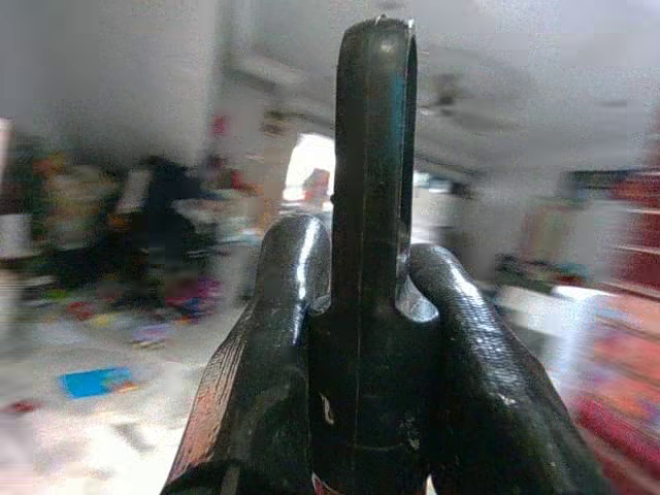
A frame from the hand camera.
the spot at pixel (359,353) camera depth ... 2.5 inches.
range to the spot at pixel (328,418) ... 2.6 inches.
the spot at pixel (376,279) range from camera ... 2.5 inches.
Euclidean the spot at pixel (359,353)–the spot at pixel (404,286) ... 0.5 inches.
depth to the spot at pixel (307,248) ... 3.1 inches.
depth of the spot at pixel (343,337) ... 2.5 inches.
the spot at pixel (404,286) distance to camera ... 2.7 inches.
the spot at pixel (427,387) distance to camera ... 2.5 inches.
